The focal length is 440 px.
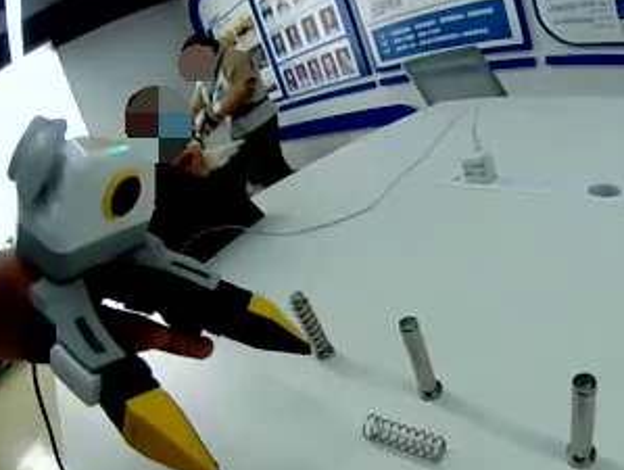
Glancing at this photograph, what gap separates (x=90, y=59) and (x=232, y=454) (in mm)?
4797

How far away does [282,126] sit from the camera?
13.459ft

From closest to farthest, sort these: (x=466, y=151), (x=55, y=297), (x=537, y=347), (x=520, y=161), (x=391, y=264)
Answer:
(x=55, y=297)
(x=537, y=347)
(x=391, y=264)
(x=520, y=161)
(x=466, y=151)

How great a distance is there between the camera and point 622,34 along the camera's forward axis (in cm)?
153.2

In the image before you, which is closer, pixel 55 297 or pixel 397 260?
pixel 55 297

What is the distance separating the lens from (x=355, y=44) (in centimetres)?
292.9

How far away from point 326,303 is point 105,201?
0.846 feet

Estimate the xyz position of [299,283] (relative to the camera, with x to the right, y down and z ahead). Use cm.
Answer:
(-1.4, 5.2, 48.0)

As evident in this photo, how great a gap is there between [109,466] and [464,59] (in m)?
1.813

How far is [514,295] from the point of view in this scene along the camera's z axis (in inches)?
12.47

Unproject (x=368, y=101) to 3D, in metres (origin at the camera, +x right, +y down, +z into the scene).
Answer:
(0.370, -0.994, 3.129)

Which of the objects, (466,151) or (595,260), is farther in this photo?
(466,151)

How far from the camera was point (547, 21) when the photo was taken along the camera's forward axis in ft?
5.956

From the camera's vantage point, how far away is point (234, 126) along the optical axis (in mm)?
2531

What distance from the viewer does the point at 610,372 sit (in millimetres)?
210

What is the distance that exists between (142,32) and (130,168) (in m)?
4.940

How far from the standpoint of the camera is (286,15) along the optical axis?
3.285 meters

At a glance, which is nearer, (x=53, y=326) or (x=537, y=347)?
(x=53, y=326)

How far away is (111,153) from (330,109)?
342.4cm

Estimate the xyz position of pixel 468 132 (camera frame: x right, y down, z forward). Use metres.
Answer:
(0.294, -0.212, 0.814)

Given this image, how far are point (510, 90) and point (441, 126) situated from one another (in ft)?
5.250

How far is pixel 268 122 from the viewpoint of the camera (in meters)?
2.558

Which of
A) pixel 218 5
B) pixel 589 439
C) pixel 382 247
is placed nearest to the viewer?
pixel 589 439
